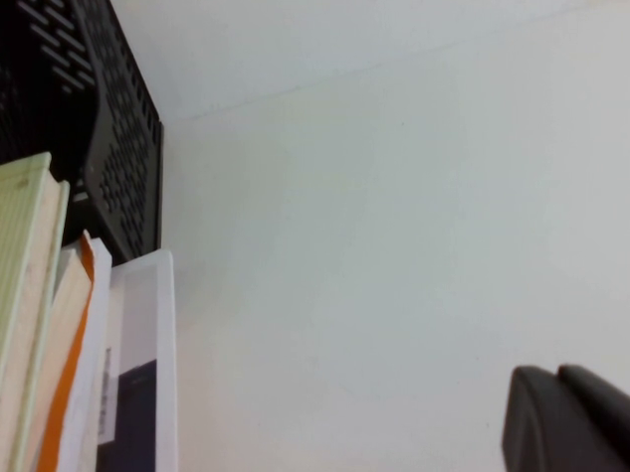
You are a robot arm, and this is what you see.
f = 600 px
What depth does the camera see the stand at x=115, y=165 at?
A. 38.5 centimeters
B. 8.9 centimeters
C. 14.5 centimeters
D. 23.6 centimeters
A. 38.5 centimeters
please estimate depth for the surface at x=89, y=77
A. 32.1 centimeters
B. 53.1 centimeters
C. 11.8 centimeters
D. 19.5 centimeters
B. 53.1 centimeters
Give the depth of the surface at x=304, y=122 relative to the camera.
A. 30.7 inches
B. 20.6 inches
B. 20.6 inches
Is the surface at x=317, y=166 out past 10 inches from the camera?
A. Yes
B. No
A. Yes
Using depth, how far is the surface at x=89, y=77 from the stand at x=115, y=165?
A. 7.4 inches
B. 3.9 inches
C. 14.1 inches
A. 7.4 inches
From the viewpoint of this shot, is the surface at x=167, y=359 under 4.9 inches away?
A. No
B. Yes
A. No
